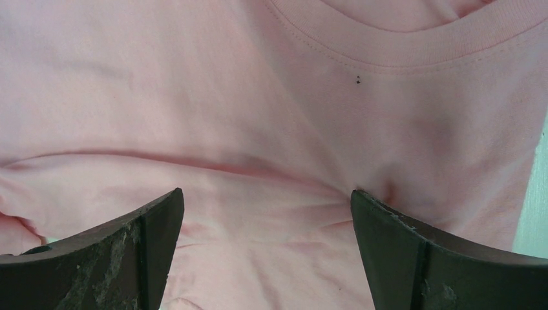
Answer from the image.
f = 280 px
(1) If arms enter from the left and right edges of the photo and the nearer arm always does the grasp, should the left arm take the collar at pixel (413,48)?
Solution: no
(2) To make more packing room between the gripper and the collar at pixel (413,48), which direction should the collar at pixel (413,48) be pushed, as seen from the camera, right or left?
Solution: right
